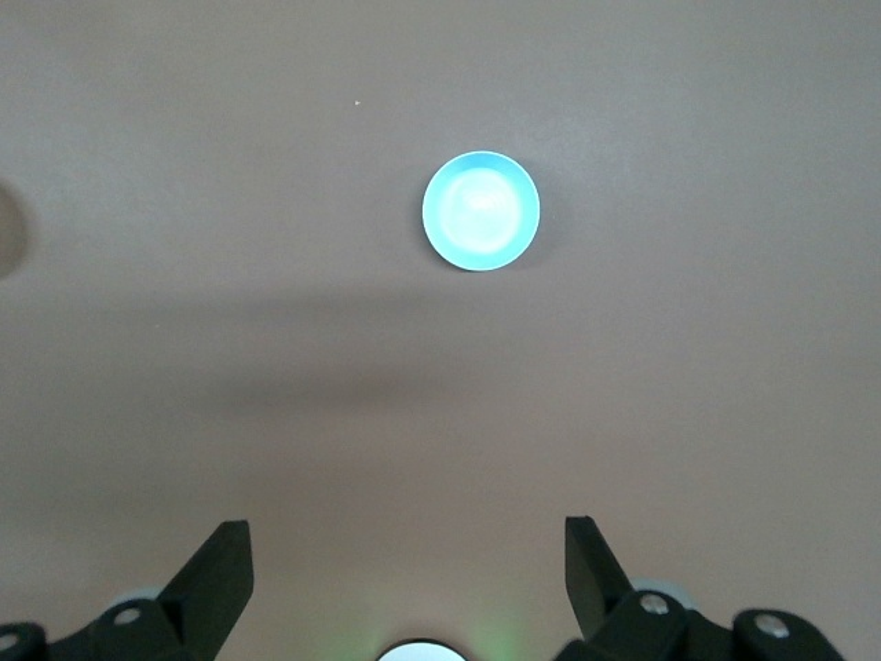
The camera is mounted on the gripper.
Query: How broad is the blue bowl at (479, 211)? Give it in cm. Tell me briefly.
Result: Looks like 12.3 cm.
